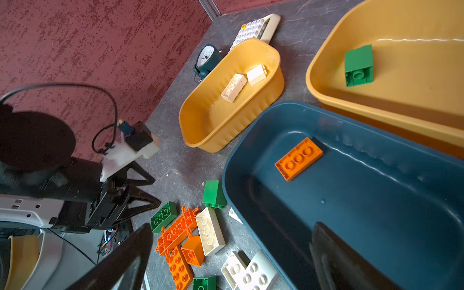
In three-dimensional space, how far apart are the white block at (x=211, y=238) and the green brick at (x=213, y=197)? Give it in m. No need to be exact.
Approx. 0.06 meters
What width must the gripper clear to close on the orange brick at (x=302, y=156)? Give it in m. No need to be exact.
Approx. 0.03 meters
